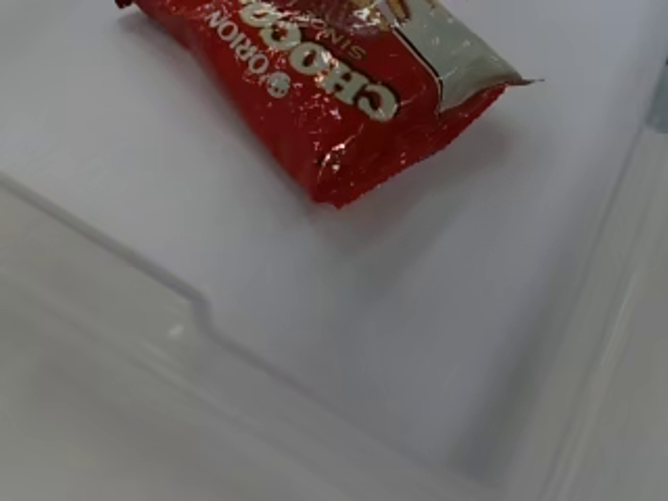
Prompt: What's the depth to the surface at 428,445? (Unit: metres)
Response: 0.279 m

Prompt: In terms of distance to the camera, which is greater: the surface at 474,481 or the surface at 385,193?
Response: The surface at 385,193

Prompt: Where along the depth axis is the surface at 485,416, counting from the camera? (Unit: metres)
Response: 0.297 m

Prompt: Quick one: depth of the surface at 499,414? (Unit: metres)
Response: 0.300 m

Prompt: 0.1 m: is the surface at 435,351 farther than that from the camera?
Response: Yes

Prompt: Taking depth into account, what's the distance between the surface at 474,481 and the surface at 385,193? (Unit: metres)
Response: 0.153 m

Prompt: Tell me how far into the scene the surface at 397,380 sits, measured from the camera. (Unit: metres)
Response: 0.291 m

